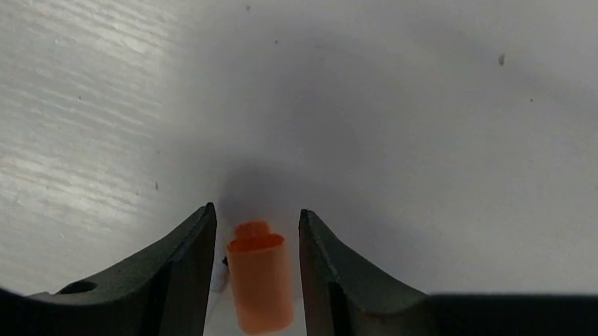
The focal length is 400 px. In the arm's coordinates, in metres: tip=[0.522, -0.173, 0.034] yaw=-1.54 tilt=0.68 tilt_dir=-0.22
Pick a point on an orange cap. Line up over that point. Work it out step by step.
Orange cap: at (258, 253)
Going straight down, the gripper lands at: (251, 204)
Error right in the picture ≈ 0.001 m
Error up in the picture ≈ -0.015 m
Picture right, in the arm's axes = (cos(yaw), sin(yaw)) = (cos(-1.54), sin(-1.54)) = (0.031, -1.000)
Picture up, in the arm's axes = (-sin(yaw), cos(yaw)) = (1.000, 0.031)
Move = error right × picture right + error up × picture up = 0.001 × (0.031, -1.000) + (-0.015) × (1.000, 0.031) = (-0.015, -0.001) m
New position = tip + move = (0.522, -0.173) + (-0.015, -0.001) = (0.507, -0.174) m
Distance to move = √((-0.015)² + (-0.001)²) = 0.015 m
Already lined up (within 0.02 m)? 0.015 < 0.02, so yes
